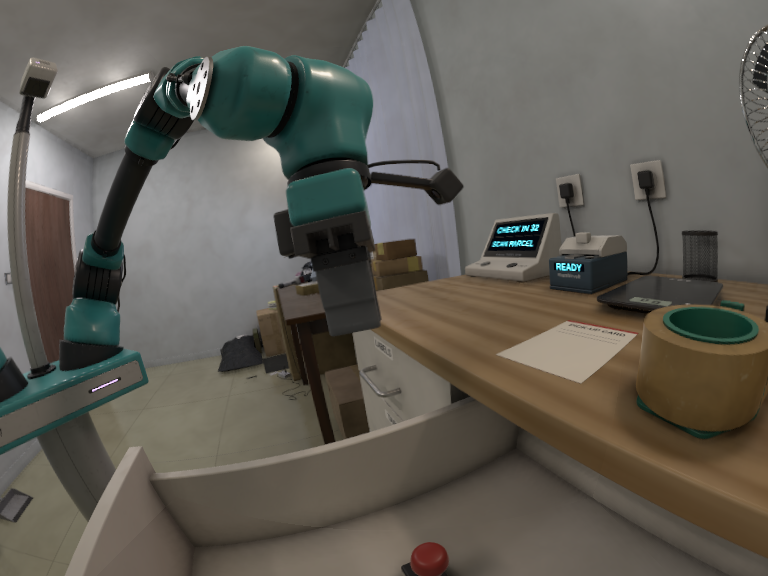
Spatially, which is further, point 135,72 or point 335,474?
point 135,72

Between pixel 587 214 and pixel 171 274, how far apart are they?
11.833 ft

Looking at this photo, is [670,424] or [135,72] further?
[135,72]

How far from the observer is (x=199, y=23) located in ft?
3.916

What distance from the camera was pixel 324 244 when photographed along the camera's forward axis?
0.725 feet

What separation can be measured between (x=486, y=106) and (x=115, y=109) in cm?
302.1

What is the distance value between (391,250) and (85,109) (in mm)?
2951

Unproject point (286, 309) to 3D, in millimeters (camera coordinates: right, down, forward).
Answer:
(-412, 91, 1260)

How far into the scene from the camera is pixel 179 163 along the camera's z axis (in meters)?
2.741

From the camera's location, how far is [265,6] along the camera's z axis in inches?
49.18

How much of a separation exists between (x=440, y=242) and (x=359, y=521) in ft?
3.822

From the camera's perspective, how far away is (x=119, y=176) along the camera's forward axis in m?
0.405

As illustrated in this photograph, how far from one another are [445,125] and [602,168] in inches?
29.40

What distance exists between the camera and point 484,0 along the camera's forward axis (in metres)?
0.719

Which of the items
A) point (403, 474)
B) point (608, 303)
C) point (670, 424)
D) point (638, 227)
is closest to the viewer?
point (670, 424)

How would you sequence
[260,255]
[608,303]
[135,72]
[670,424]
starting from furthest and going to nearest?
[260,255]
[135,72]
[608,303]
[670,424]

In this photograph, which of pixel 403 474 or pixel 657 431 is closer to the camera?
pixel 657 431

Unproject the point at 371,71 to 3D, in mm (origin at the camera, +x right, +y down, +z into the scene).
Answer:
(-76, -1323, 1566)

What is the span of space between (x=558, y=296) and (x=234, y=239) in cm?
329.4

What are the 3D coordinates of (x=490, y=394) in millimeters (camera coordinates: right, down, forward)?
(89, 89, 238)

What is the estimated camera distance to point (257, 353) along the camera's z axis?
2.876 metres

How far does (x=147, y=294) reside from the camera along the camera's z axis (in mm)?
2752

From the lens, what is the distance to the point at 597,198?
63.0 cm
